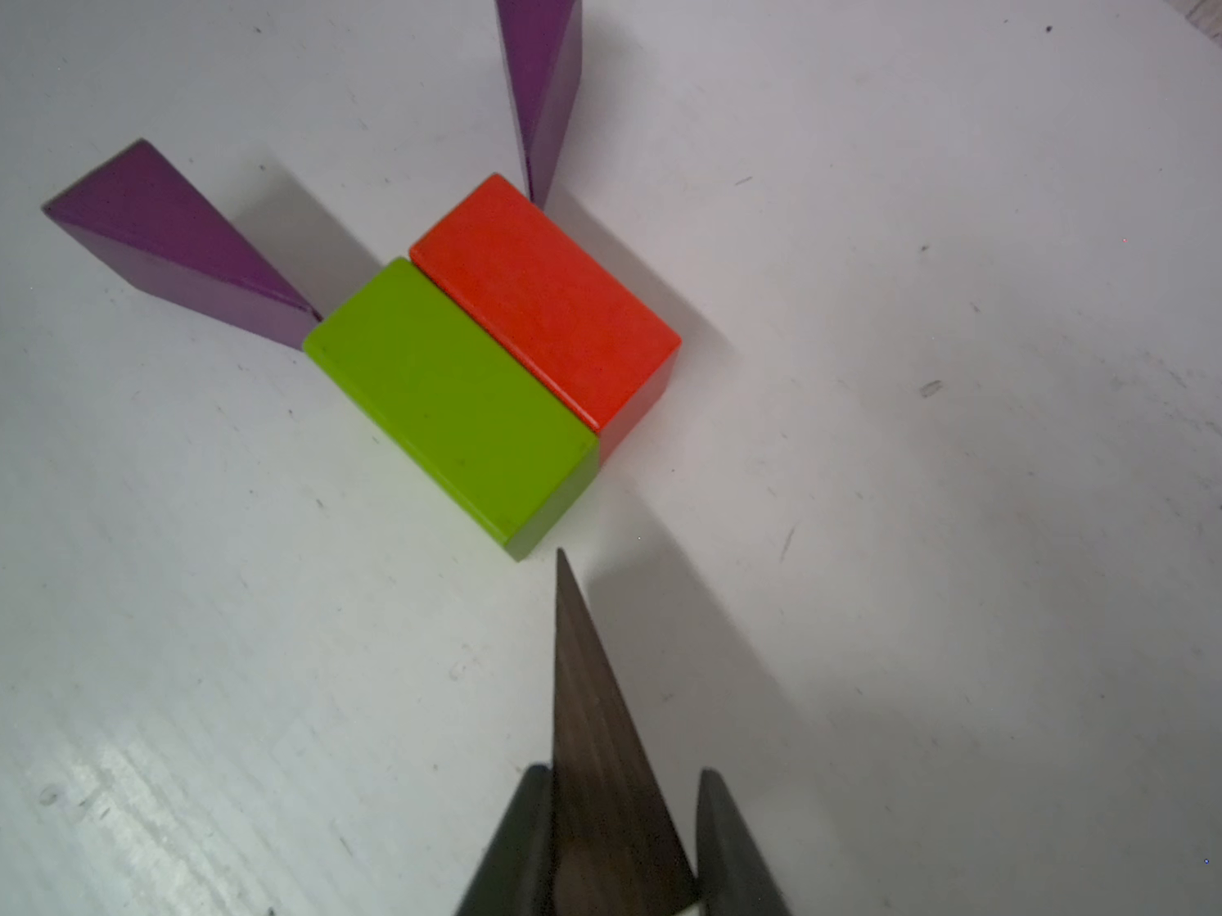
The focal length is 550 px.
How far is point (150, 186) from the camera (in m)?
0.122
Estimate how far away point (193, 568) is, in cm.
13.2
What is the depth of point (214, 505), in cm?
13.5
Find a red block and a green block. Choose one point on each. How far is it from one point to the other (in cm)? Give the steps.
Red block: pixel (528, 284), depth ≈ 12.4 cm
Green block: pixel (413, 359), depth ≈ 11.7 cm
Gap across the image ≈ 2.9 cm
Depth gap = 12.4 - 11.7 = 0.7 cm
Distance = √(gap across the image² + depth gap²) = √(2.9² + 0.7²) = 3.0 cm
